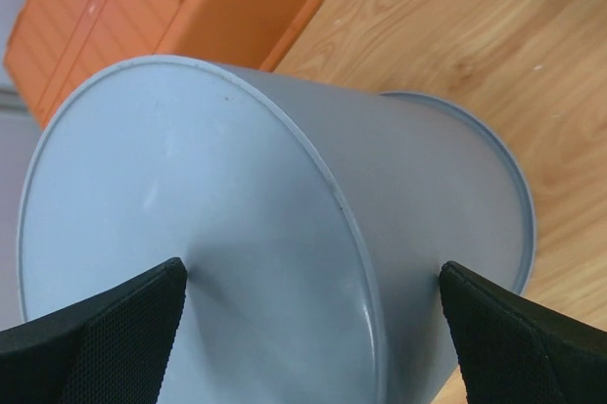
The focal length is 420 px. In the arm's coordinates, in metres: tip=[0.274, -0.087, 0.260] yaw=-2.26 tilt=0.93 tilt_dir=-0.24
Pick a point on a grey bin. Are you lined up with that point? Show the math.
Grey bin: at (313, 188)
Going straight down, the gripper lands at: (311, 264)
Gap right in the image ≈ 0.017 m
Gap up in the image ≈ 0.027 m
Image right, in the arm's axes = (cos(yaw), sin(yaw)) = (cos(-2.26), sin(-2.26)) = (-0.636, -0.772)
Image up, in the arm's axes = (-sin(yaw), cos(yaw)) = (0.772, -0.636)
Move = gap right × image right + gap up × image up = 0.017 × (-0.636, -0.772) + 0.027 × (0.772, -0.636) = (0.010, -0.030) m
Target = tip + move = (0.274, -0.087) + (0.010, -0.030) = (0.284, -0.117) m
Length of the move = √(0.010² + (-0.030)²) = 0.032 m
Lined up (within 0.02 m)? 0.032 ≥ 0.02, so no
